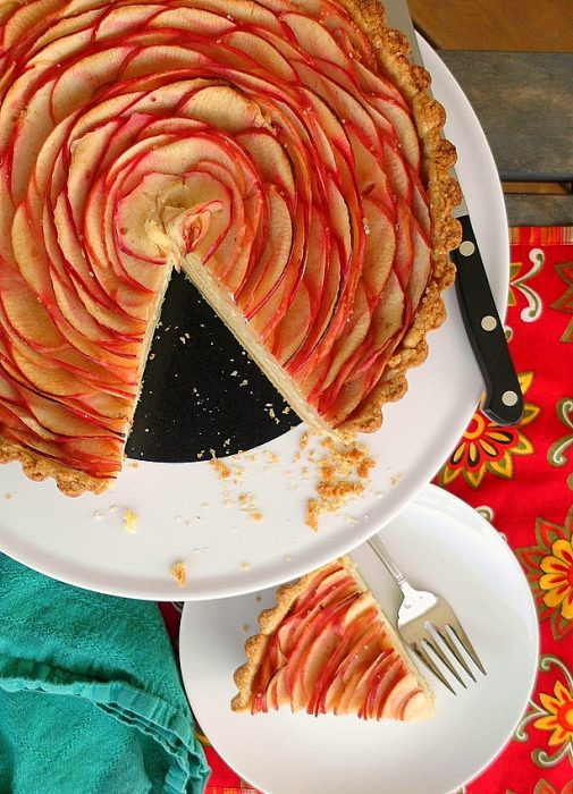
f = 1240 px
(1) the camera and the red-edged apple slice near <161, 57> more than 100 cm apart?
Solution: No.
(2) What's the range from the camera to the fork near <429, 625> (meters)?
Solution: Approx. 0.723 m.
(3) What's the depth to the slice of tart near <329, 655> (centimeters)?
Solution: Approx. 71.3 cm.
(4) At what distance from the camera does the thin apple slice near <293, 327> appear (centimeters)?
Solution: Approx. 60.5 cm.
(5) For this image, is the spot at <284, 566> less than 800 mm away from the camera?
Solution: Yes.
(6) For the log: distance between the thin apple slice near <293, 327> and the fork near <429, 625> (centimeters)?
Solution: Approx. 22.1 cm.
